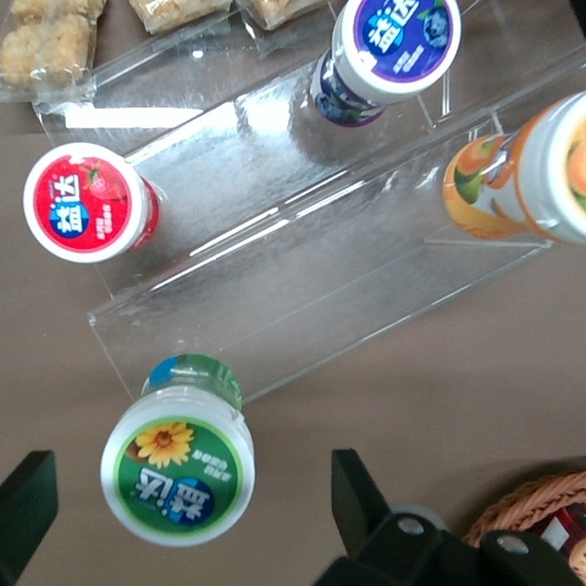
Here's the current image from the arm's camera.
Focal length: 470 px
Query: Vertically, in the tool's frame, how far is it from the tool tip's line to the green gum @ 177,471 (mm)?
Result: Down: 10 mm.
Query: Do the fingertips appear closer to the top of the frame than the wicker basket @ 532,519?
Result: Yes.
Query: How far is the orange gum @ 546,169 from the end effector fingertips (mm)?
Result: Around 151 mm.
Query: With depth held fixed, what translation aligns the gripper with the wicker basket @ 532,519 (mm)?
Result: Right: 238 mm / down: 140 mm.
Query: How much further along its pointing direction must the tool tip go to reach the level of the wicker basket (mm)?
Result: Around 180 mm.
